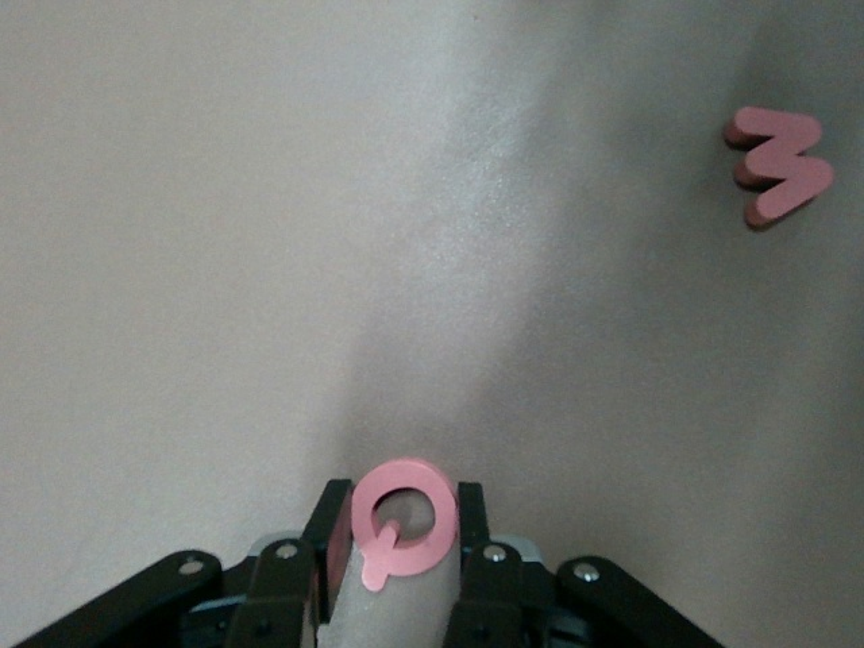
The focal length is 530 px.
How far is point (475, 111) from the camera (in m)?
0.176
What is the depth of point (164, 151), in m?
0.181
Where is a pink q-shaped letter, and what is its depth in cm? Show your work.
Position in the image: (388, 556)
Endpoints: (393, 460), (415, 574)
Apparent size = √((415 − 393)² + (574 − 460)²) = 116 px
Actual size ≈ 3.3 cm
Depth = focal length × actual size ÷ apparent size = 530 × 3.3 ÷ 116 = 15.1 cm
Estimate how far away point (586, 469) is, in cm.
15.9
